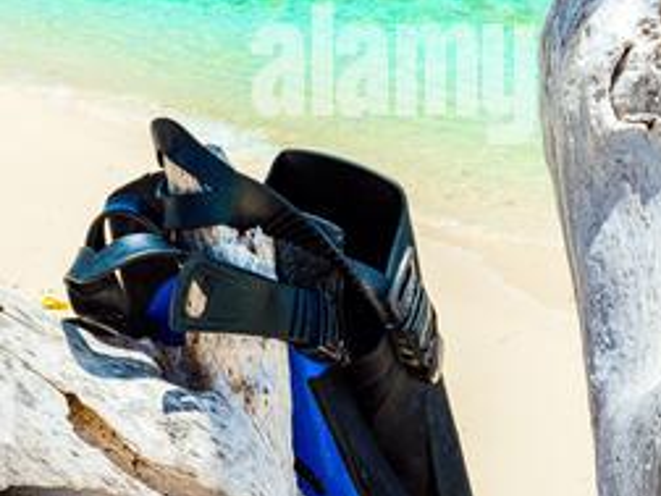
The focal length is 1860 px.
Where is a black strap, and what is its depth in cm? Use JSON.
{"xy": [297, 232], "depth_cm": 118.0}
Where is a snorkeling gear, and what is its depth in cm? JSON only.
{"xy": [334, 379], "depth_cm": 122.0}
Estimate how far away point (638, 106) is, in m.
1.271
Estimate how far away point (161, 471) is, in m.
1.100
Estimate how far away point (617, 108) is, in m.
1.279
